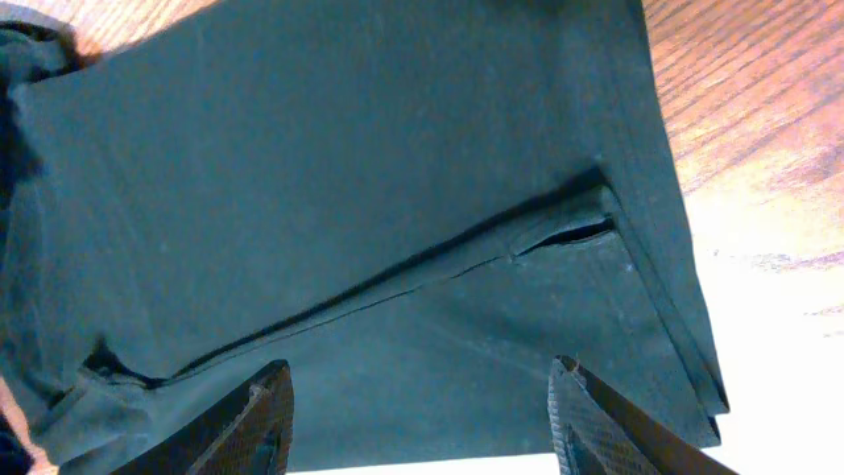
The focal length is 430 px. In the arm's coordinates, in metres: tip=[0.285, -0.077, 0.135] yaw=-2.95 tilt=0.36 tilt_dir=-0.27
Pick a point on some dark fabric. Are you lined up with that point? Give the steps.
Dark fabric: pixel (352, 189)
Where the gripper would land: (508, 231)
Offset right in the image ~ -0.092 m
Offset up in the image ~ 0.018 m
Image right, in the arm's axes = (cos(yaw), sin(yaw)) = (cos(-2.95), sin(-2.95)) = (-0.982, -0.190)
Image up, in the arm's axes = (-sin(yaw), cos(yaw)) = (0.190, -0.982)
Move = offset right * image right + offset up * image up = -0.092 * (-0.982, -0.190) + 0.018 * (0.190, -0.982) = (0.094, 0.000) m
Target = tip + move = (0.285, -0.077) + (0.094, 0.000) = (0.379, -0.077) m
Distance to move = sqrt(0.094**2 + 0.000**2) = 0.094 m
Lined up (within 0.02 m)? 0.094 >= 0.02, so no
